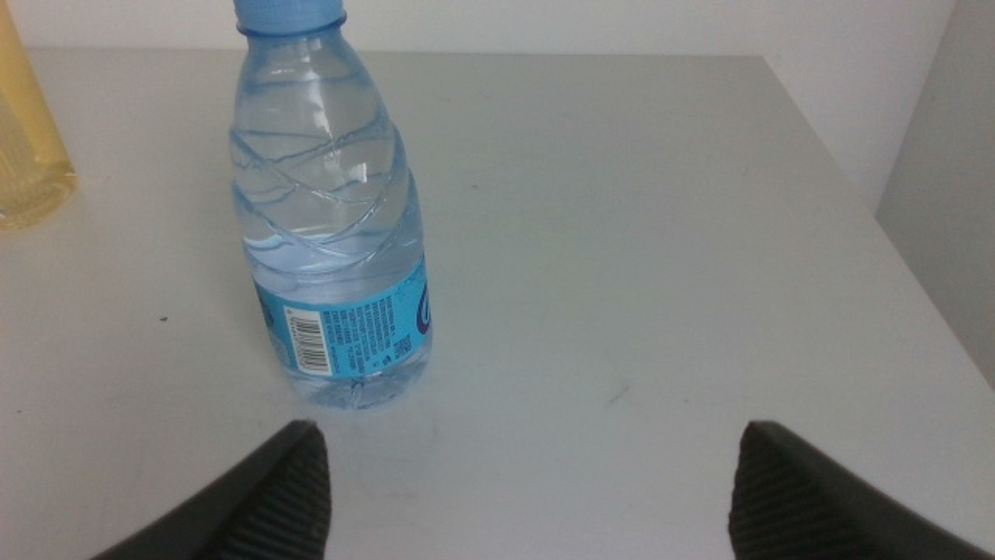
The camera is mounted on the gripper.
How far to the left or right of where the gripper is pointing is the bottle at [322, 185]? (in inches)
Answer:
Left: 2.5 in
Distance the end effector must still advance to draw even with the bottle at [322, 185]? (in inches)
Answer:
4.7 in
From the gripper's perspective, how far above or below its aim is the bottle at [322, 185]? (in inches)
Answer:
Up: 0.9 in
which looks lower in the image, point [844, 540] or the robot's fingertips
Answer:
Point [844, 540]
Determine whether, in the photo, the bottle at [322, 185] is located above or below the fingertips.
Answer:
Above
